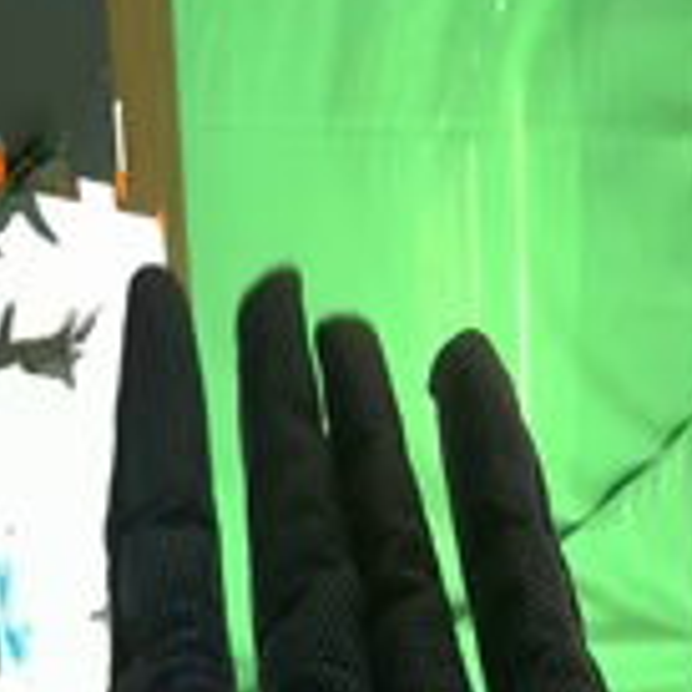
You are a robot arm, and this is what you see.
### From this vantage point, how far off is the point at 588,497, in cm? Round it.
126 centimeters

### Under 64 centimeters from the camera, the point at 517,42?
Nope

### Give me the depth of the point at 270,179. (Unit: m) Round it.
1.31 meters

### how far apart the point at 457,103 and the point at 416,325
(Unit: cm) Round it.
29 centimeters

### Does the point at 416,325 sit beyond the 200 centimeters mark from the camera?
Nope

